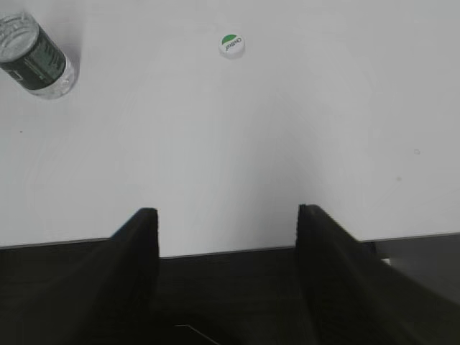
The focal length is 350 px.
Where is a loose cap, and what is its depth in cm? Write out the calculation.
Position in the image: (231, 47)
Edge pixels: (218, 48), (244, 43)
Size in the image = √((244 - 218)² + (48 - 43)²) = 26 px
True size ≈ 3.1 cm
Distance = focal length · true size / size in the image = 350 · 3.1 / 26 = 41.7 cm
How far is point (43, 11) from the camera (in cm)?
45.3
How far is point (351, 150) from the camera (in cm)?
37.7
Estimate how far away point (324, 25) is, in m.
0.432
